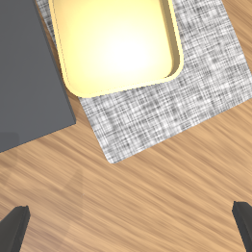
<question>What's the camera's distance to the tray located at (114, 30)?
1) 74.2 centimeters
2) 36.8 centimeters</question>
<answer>2) 36.8 centimeters</answer>
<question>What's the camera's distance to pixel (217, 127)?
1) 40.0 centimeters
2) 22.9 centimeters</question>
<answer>1) 40.0 centimeters</answer>
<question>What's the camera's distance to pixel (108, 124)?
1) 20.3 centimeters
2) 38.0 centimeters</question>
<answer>2) 38.0 centimeters</answer>
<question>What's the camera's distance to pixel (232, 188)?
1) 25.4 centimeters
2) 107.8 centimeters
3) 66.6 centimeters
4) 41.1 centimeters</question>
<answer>4) 41.1 centimeters</answer>
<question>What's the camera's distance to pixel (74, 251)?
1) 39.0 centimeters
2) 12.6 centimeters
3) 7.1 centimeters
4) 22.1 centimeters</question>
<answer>1) 39.0 centimeters</answer>
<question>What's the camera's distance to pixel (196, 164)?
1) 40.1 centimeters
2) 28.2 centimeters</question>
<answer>1) 40.1 centimeters</answer>
